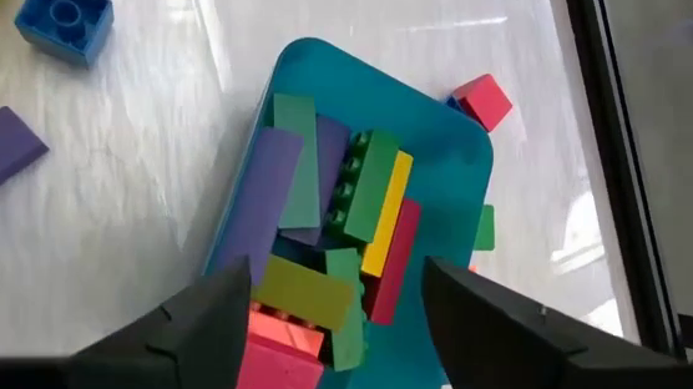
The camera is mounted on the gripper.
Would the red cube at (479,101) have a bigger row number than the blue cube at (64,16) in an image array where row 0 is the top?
yes
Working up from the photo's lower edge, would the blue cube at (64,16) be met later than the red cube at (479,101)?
yes
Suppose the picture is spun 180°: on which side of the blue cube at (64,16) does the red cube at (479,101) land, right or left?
left
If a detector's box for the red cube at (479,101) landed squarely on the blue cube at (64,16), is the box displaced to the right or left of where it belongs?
left
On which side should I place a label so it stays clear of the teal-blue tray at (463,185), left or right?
left
